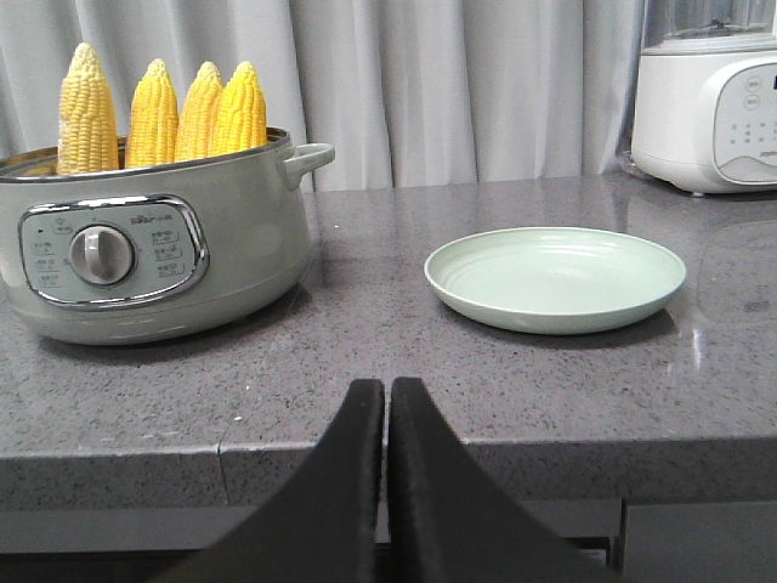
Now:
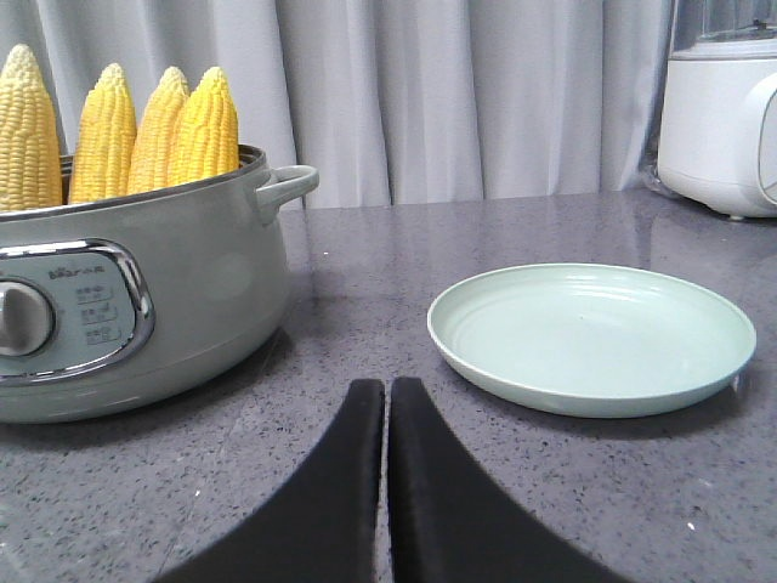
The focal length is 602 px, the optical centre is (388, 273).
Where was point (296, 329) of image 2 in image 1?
[315, 283]
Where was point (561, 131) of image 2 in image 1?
[546, 121]
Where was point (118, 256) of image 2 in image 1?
[182, 208]
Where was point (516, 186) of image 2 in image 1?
[506, 171]
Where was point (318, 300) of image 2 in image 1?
[332, 261]
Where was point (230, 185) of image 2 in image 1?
[264, 156]
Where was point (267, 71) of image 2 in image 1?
[282, 67]
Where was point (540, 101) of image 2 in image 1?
[528, 93]
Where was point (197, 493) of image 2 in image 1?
[247, 387]
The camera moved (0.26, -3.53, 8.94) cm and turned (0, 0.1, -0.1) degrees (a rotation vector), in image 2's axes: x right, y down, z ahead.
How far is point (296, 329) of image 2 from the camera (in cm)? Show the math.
Same point in image 1: (315, 283)
Lens distortion: small
Without the rotation = (315, 283) rotated by (0, -0.1, 0.1) degrees = (314, 283)
Parallax in y = 283 - 329 = -46 px
Pixels from centre = 283 - 273 = 10 px
Depth = (focal length · move down - pixels from centre · move ahead) / parallax = (602 · (-3.53) - 10 · 8.94) / (-46) = (-2125.06 - 89.4) / (-46) = -2214.46 / (-46) = 48.1 cm
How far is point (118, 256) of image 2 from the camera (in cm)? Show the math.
Same point in image 1: (182, 208)
Lens distortion: small
Without the rotation = (182, 208) rotated by (0, -0.1, 0.1) degrees = (181, 208)
Parallax in x = 181 - 118 = 63 px
Pixels from centre = 181 - 388 = -207 px
Depth = (focal length · move right - pixels from centre · move ahead) / parallax = (602 · 0.26 - (-207) · 8.94) / 63 = (156.52 - (-1850.58)) / 63 = 2007.1 / 63 = 31.9 cm
